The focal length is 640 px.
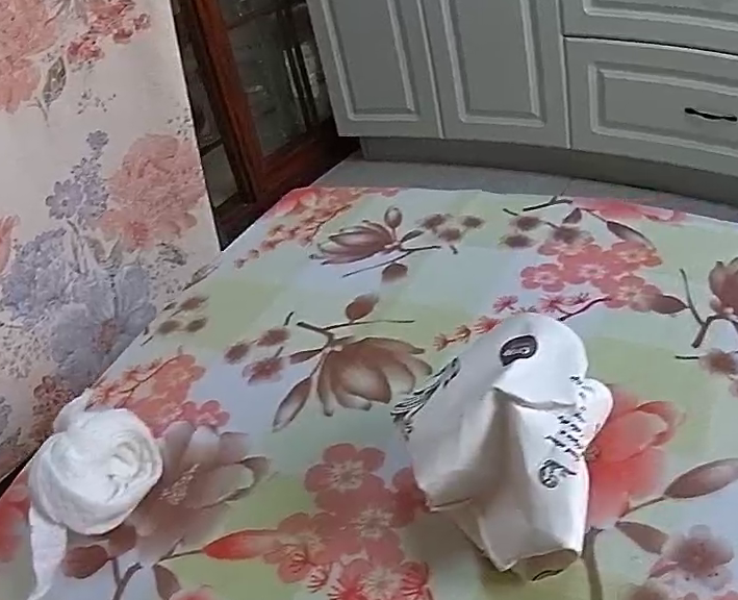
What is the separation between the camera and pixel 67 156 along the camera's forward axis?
0.54 meters

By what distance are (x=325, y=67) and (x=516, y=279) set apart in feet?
5.76

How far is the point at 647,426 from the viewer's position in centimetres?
22.0

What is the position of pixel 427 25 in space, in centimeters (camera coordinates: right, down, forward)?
(13.9, -75.9, 164.0)

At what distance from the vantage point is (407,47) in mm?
1714

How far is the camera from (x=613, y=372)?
24.8 centimetres

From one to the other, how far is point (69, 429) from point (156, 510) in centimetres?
5.0

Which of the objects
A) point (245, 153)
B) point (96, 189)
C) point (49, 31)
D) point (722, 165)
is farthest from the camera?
point (245, 153)

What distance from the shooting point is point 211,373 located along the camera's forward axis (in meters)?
0.31

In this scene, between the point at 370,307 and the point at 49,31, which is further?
the point at 49,31

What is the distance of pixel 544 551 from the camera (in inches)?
6.53

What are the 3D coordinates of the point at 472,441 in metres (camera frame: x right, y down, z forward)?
(0.030, 0.041, 0.184)

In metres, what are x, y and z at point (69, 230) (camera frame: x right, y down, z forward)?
(-0.277, -0.077, 0.553)

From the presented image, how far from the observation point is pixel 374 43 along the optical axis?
176.7 cm

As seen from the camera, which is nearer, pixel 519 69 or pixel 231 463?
pixel 231 463

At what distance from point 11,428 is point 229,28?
1.69m

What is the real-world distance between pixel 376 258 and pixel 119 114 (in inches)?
14.46

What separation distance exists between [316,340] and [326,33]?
172.7 centimetres

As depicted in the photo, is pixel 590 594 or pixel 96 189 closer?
pixel 590 594

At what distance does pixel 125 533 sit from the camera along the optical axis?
238 mm

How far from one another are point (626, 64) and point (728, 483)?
4.792 ft

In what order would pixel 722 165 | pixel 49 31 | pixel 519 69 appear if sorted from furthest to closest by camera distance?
pixel 519 69
pixel 722 165
pixel 49 31

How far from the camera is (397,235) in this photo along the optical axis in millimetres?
374
